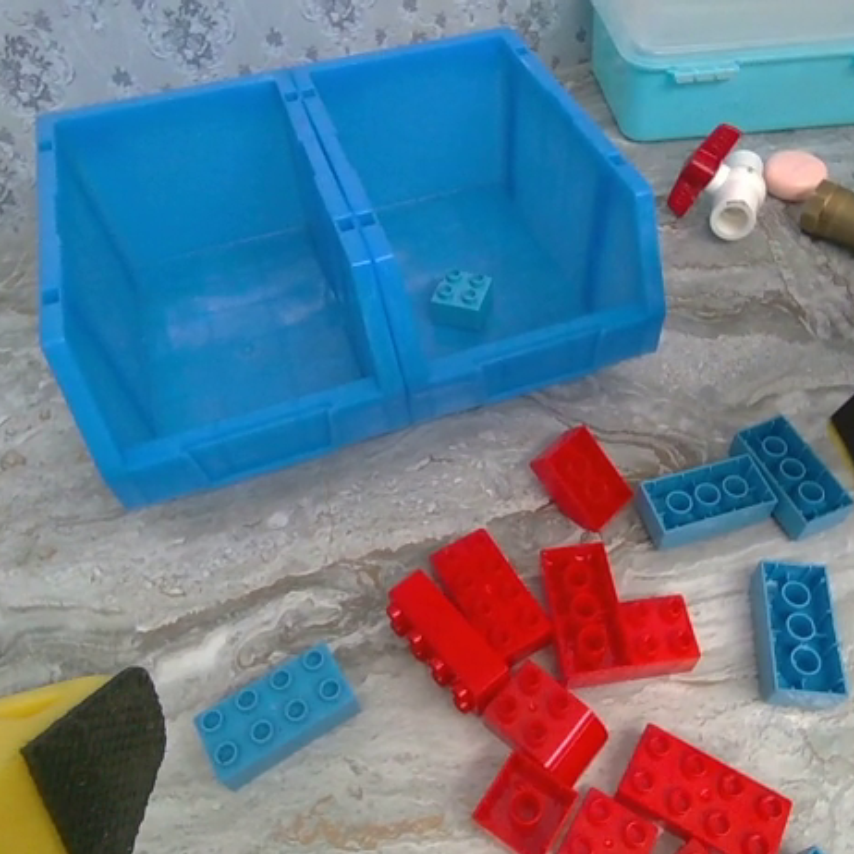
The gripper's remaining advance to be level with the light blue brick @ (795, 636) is 0.19 m.
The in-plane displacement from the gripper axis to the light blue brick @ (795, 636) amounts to 0.13 m right and 0.15 m down.
